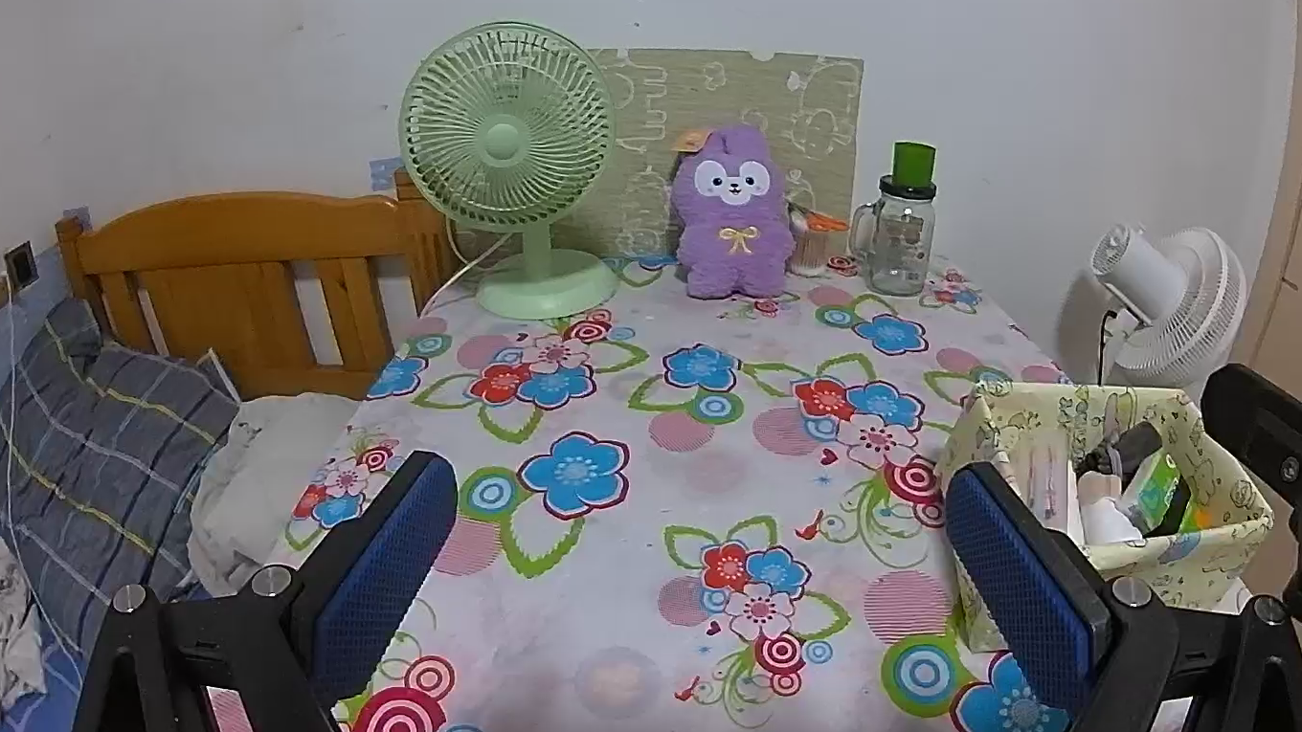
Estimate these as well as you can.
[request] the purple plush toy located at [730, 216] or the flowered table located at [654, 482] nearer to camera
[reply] Closer: the flowered table
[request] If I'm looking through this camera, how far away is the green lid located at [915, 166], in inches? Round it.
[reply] It's roughly 26 inches from the lens.
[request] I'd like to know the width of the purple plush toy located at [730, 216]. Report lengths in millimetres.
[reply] Somewhere near 133 millimetres.
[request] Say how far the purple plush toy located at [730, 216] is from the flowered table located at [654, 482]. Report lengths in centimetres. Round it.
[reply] Just about 36 centimetres.
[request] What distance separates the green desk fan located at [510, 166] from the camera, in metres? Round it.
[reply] Roughly 0.54 metres.
